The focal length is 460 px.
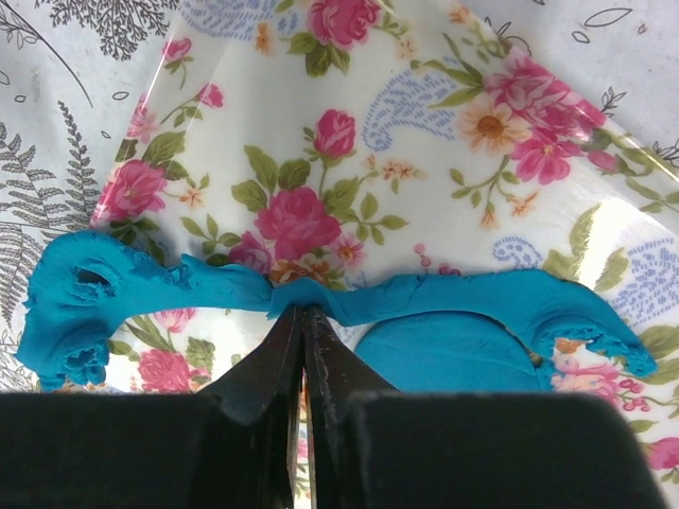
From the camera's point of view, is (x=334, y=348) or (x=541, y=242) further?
(x=541, y=242)

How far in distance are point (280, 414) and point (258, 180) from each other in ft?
0.264

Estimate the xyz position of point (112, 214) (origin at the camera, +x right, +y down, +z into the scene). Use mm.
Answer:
(-76, -13, 147)

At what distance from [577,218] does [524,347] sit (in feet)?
0.144

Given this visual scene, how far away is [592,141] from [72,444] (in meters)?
0.132

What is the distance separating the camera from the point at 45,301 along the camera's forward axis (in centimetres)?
14.6

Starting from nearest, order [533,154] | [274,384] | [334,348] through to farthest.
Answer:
1. [274,384]
2. [334,348]
3. [533,154]

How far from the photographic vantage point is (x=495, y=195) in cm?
13.2

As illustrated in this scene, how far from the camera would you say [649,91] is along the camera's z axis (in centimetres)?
11.8

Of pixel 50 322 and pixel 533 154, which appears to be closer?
pixel 533 154

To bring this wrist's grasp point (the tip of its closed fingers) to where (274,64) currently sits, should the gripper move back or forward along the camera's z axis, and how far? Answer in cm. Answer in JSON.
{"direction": "back", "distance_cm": 2.2}

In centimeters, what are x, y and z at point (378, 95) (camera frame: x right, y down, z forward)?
(1.0, -4.3, 12.6)

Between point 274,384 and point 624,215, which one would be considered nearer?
point 274,384

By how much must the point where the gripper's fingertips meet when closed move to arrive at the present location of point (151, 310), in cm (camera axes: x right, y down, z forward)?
(-5.5, 0.0, 0.9)

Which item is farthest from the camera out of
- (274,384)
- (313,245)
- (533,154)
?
(313,245)

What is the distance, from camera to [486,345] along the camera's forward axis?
0.148m

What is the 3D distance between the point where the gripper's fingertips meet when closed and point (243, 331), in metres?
0.031

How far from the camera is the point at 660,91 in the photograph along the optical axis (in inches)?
4.63

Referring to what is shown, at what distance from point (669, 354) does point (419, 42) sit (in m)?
0.119

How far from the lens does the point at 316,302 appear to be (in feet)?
0.484

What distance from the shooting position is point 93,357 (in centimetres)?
16.2

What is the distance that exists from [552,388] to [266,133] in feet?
0.401

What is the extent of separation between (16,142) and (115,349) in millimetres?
85

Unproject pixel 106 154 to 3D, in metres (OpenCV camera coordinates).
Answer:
(-0.078, -0.033, 0.147)

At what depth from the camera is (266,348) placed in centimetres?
10.3

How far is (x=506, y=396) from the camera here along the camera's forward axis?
0.035 meters

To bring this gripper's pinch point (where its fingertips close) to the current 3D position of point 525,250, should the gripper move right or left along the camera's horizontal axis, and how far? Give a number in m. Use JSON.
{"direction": "right", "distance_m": 0.066}
